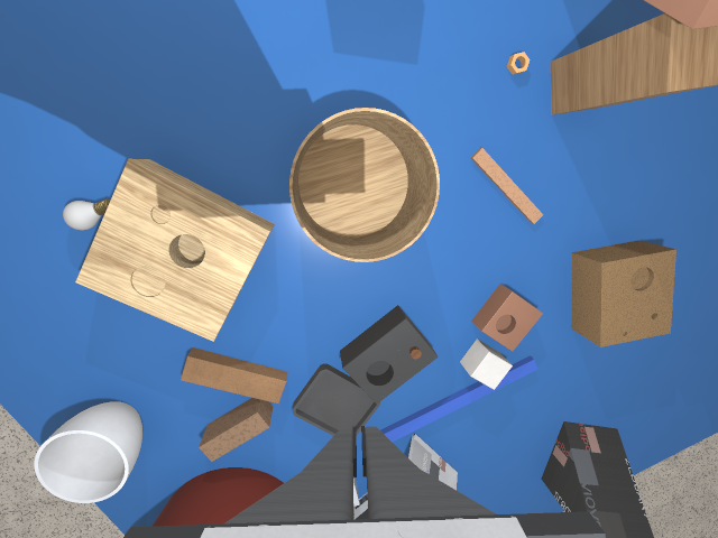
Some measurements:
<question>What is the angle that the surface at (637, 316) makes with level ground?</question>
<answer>around 0 degrees</answer>
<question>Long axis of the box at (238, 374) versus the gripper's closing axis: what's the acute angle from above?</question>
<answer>around 21 degrees</answer>
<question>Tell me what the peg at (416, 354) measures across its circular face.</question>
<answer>around 0.013m</answer>
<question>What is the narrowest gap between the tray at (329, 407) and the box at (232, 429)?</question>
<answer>around 0.026m</answer>
